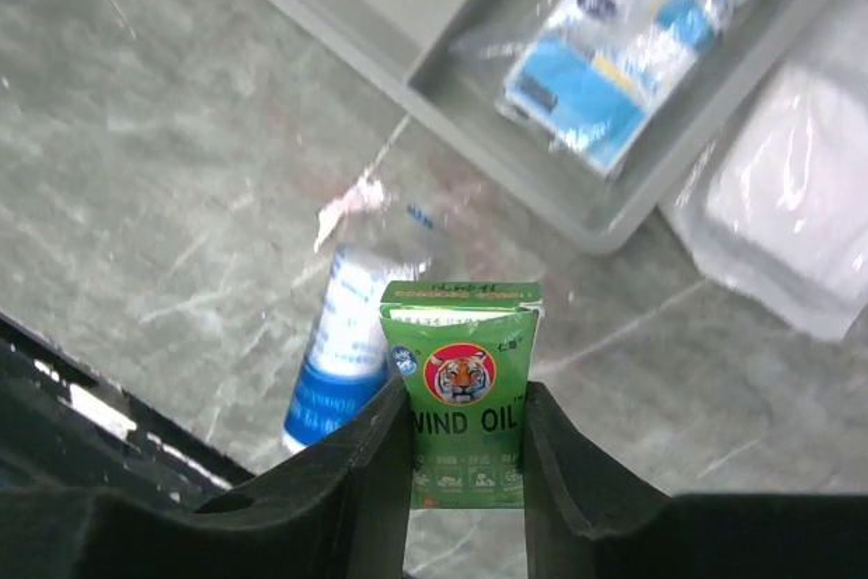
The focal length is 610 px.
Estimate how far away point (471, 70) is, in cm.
22.1
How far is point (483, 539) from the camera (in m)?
0.28
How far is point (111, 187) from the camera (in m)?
0.23
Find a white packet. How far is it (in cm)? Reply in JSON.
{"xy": [825, 174], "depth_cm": 21.5}
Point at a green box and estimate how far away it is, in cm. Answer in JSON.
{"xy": [457, 325], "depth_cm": 12.4}
